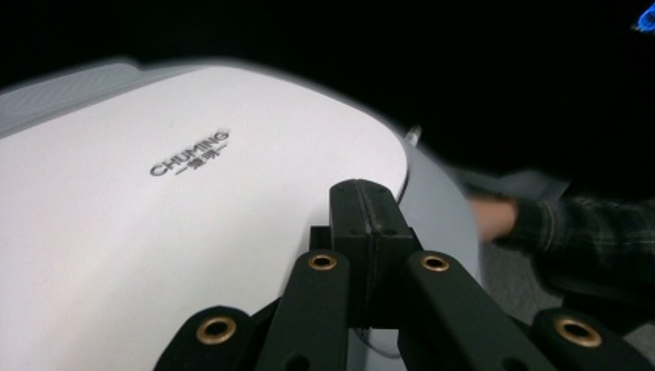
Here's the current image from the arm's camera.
Is the point at [564, 194] in excess of 3000mm from the lens? Answer yes or no. no
Find the depth of the point at [569, 266]. 371mm
distance from camera to the point at [471, 243]? 135mm
Tell me how far into the scene the point at [583, 226] sits, measured from the camera. 361mm
What's the depth to the point at [535, 204]? 370mm
Distance of the point at [586, 246] from the lens? 360mm
